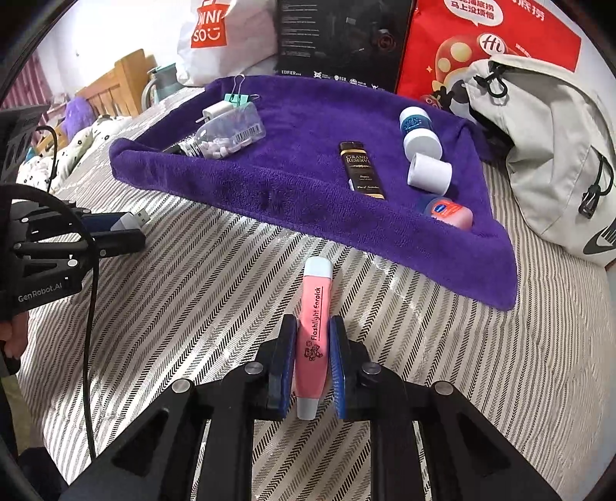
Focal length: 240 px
Straight-line distance, the pink flashlight pen seen at (314, 331) to the blue-and-white tube seen at (417, 128)? Reply in plain English. Answer: The estimated distance from the blue-and-white tube seen at (417, 128) to the pink flashlight pen seen at (314, 331) is 0.191 m.
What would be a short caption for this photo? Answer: Gripper holding a pink tube
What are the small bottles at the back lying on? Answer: They are lying on a purple towel spread over a striped fabric cover.
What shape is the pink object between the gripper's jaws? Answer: Long and narrow, like a stick
